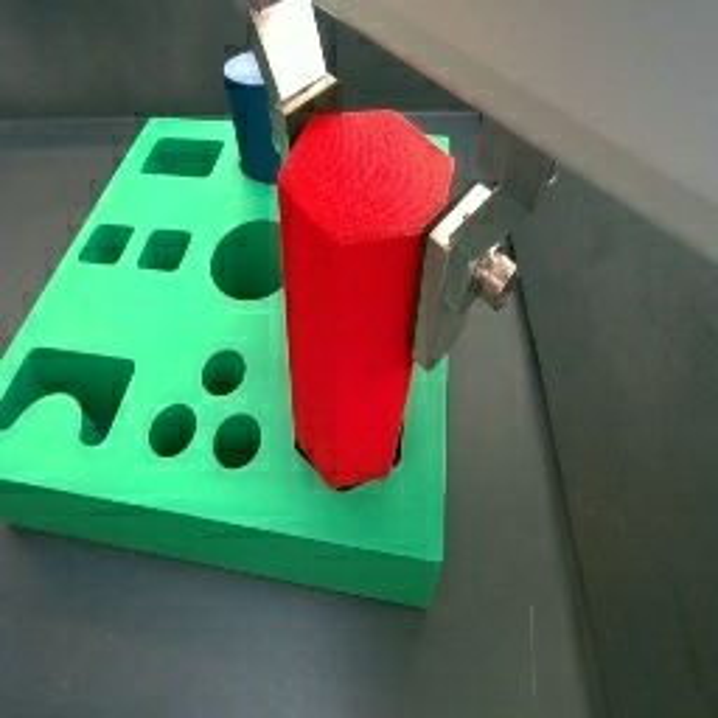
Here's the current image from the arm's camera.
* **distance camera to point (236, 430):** 212 mm
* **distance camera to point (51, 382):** 243 mm
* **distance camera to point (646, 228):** 235 mm
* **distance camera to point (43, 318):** 240 mm
